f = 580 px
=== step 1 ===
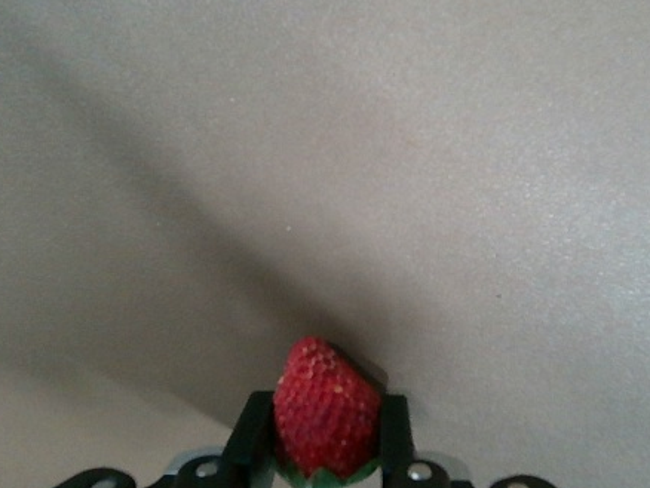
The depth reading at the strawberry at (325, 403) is 5.7 in.
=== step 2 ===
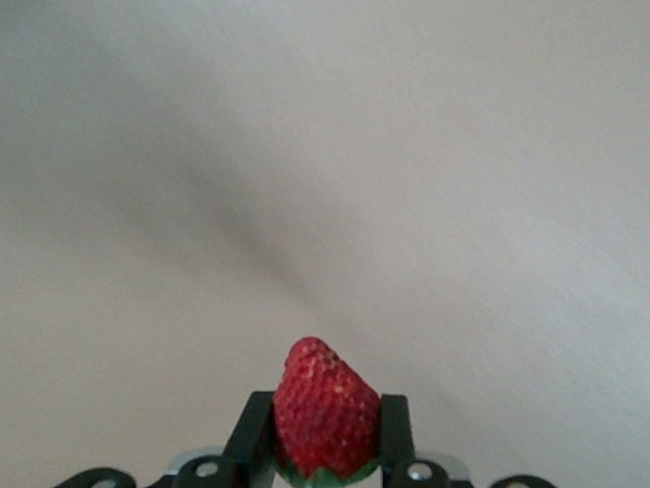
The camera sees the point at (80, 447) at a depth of 10.6 in.
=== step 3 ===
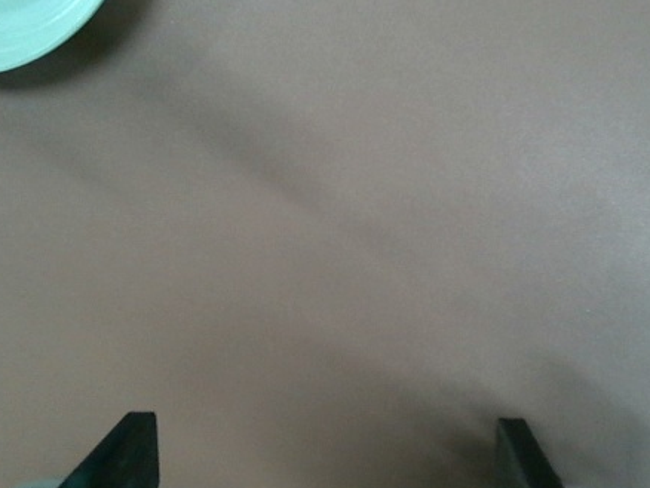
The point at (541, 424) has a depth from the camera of 13.9 in.
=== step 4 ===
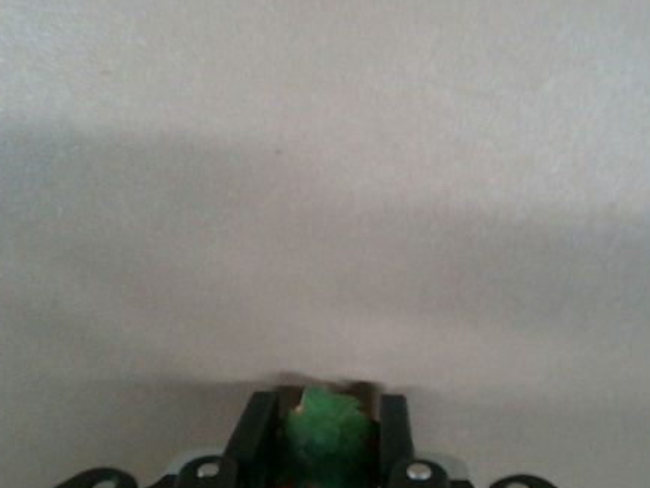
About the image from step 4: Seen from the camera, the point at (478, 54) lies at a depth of 5.9 in.
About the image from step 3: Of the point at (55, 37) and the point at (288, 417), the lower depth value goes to the point at (55, 37).
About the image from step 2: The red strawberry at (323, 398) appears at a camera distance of 5.6 in.
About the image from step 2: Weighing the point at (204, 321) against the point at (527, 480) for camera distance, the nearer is the point at (527, 480).
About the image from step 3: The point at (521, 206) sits 12.3 in from the camera.
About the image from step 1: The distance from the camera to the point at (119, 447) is 6.7 in.
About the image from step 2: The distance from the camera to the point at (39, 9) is 9.4 in.
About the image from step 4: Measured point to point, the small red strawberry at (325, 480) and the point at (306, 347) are 1.5 in apart.
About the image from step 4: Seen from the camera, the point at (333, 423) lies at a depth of 5.6 in.
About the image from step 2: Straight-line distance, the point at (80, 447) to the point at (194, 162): 5.5 in.
